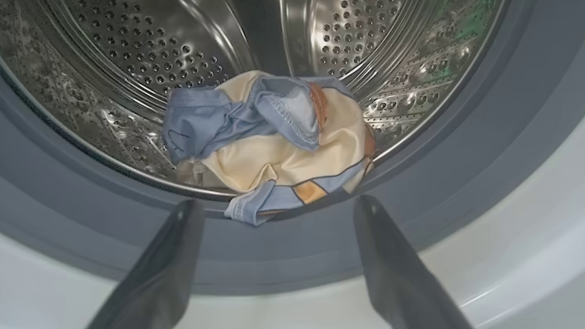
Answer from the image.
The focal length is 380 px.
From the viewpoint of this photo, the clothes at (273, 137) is 10.2 inches away.
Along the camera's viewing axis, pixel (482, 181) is 7.8 inches out.
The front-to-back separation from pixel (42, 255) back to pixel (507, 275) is 2.4 inches.
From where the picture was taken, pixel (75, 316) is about 8.0 inches away.
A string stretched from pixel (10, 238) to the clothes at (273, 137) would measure 6.1 inches.
